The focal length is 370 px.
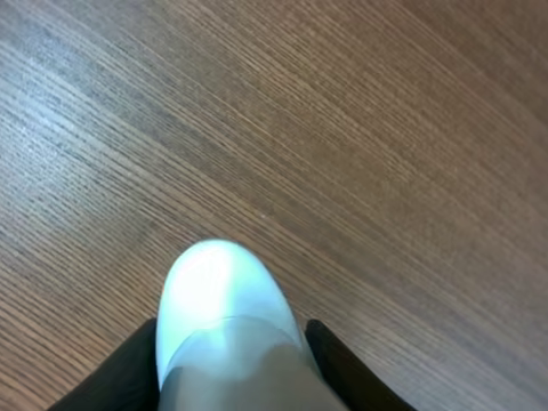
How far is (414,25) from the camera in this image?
22.0cm

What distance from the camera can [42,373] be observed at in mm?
148

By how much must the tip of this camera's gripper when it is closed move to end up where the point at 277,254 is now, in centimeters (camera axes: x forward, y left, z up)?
(8.9, -1.2, 1.0)

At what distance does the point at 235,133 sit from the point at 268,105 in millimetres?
23

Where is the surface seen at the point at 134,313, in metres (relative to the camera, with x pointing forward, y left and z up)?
(0.161, 0.063, -0.049)

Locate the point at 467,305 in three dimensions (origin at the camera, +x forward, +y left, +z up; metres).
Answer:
(0.213, -0.105, -0.055)

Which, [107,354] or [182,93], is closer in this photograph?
[107,354]

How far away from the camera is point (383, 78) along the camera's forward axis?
0.21 m

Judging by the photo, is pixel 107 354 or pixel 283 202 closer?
pixel 107 354

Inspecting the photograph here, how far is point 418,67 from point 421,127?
0.113 ft

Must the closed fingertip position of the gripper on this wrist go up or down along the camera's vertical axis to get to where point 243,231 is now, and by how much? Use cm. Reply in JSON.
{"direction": "up", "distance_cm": 2.2}

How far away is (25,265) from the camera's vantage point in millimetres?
150

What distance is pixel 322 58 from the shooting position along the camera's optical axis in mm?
201

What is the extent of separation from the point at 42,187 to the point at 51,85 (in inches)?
1.87

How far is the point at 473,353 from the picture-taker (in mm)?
211

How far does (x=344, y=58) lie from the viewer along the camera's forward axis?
20.4cm

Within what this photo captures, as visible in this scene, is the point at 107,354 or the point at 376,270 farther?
the point at 376,270

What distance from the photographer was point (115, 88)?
6.61 inches

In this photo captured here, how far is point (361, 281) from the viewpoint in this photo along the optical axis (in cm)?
19.6

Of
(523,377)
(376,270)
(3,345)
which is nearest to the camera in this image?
(3,345)

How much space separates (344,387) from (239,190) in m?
0.13

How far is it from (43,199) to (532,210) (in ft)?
0.87

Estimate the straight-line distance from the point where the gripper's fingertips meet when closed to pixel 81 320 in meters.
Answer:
0.10

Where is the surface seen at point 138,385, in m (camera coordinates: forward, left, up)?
(0.070, 0.026, -0.035)

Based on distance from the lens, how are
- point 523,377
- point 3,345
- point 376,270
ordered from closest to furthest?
1. point 3,345
2. point 376,270
3. point 523,377

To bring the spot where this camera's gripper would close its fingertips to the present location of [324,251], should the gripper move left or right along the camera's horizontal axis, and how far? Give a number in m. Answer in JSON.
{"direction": "right", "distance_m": 0.035}

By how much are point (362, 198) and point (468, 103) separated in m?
0.09
